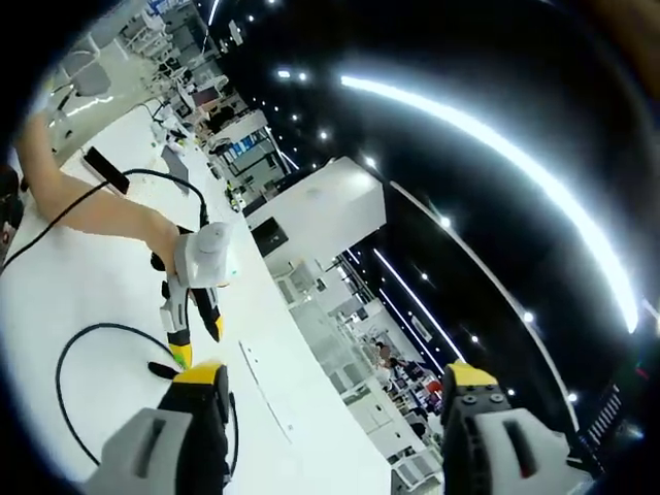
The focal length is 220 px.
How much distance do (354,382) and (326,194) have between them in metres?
2.816

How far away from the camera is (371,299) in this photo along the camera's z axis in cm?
532.5

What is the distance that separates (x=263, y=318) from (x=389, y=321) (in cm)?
482.7

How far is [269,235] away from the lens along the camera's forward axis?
2953 mm

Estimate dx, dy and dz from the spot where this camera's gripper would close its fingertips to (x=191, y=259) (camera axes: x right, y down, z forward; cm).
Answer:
(-17.4, -5.9, 8.4)

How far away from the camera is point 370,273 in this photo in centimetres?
544.5

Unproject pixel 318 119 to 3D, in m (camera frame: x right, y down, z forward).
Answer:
(-0.314, -3.135, 3.983)

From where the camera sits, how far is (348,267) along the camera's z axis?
555.0 centimetres

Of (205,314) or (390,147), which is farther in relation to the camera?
(390,147)

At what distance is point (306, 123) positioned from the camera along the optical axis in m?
4.391

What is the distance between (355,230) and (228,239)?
146.15 inches

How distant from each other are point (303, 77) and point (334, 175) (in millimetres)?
2470

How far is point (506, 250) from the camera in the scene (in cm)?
224.8

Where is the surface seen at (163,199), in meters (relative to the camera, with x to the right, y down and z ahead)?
(-0.521, -0.195, 0.499)

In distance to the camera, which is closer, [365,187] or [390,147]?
[390,147]

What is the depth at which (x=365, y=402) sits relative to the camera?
79.54 inches

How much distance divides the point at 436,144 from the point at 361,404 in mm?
3303

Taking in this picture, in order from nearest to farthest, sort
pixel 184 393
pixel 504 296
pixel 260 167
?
pixel 184 393 → pixel 504 296 → pixel 260 167

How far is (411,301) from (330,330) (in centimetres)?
308.1

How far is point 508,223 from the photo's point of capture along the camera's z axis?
6.643ft

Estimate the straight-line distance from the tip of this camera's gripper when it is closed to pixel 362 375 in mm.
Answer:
2506

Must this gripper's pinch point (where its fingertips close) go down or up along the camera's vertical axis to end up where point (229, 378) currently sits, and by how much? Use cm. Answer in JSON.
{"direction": "down", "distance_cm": 18.9}

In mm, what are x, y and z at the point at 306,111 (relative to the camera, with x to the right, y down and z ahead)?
(-590, -3461, 4082)

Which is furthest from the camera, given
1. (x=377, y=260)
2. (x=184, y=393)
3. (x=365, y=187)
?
(x=377, y=260)

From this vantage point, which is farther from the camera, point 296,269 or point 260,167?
point 260,167

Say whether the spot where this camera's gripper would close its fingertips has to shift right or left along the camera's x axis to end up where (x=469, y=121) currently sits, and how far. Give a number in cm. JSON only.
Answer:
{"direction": "right", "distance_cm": 117.9}

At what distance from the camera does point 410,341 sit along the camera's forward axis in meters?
4.956
